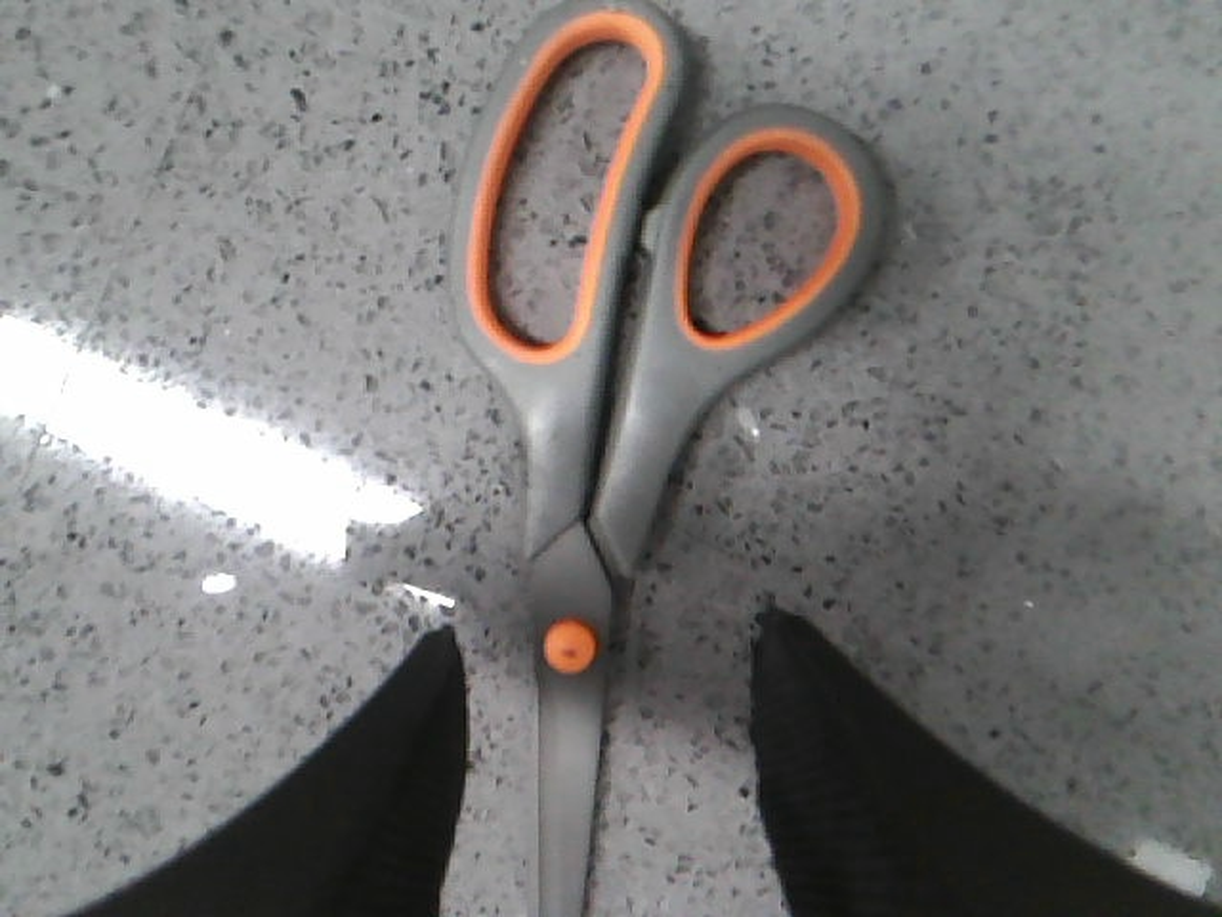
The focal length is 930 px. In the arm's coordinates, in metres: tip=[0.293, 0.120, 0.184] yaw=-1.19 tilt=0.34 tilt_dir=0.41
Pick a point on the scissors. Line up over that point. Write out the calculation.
Scissors: pixel (583, 383)
Spot straight below the gripper: (622, 594)
Gap right in the image ≈ -0.006 m
Gap up in the image ≈ 0.041 m
Image right, in the arm's axes = (cos(yaw), sin(yaw)) = (cos(-1.19), sin(-1.19)) = (0.372, -0.928)
Image up, in the arm's axes = (-sin(yaw), cos(yaw)) = (0.928, 0.372)
Move = gap right × image right + gap up × image up = -0.006 × (0.372, -0.928) + 0.041 × (0.928, 0.372) = (0.036, 0.021) m
Goal = tip + move = (0.293, 0.120) + (0.036, 0.021) = (0.329, 0.141) m
Distance to move = √(0.036² + 0.021²) = 0.042 m
Lined up to begin with (within 0.02 m)? 0.042 ≥ 0.02, so no
